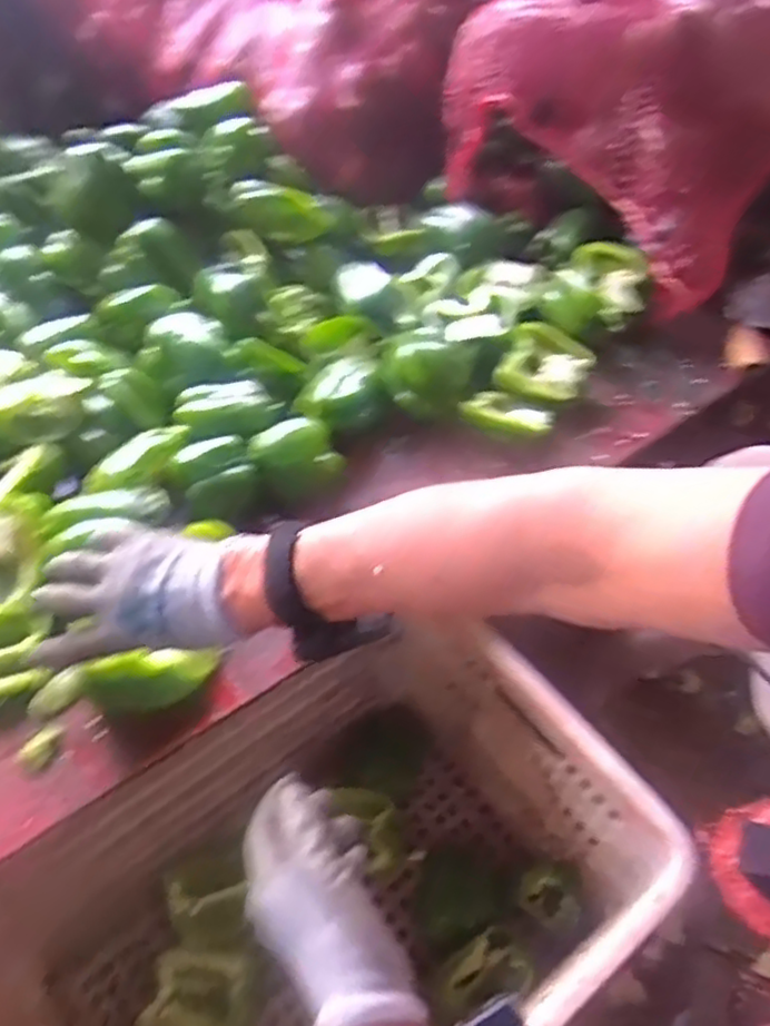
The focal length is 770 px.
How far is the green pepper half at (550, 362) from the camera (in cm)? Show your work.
Edge pixels: (510, 337), (588, 376)
Real size ≈ 9.4 cm
Apparent size = sqrt((588 - 510)^2 + (376 - 337)^2) = 87 px
Depth = focal length * real size / apparent size = 770 * 9.4 / 87 = 83.2 cm
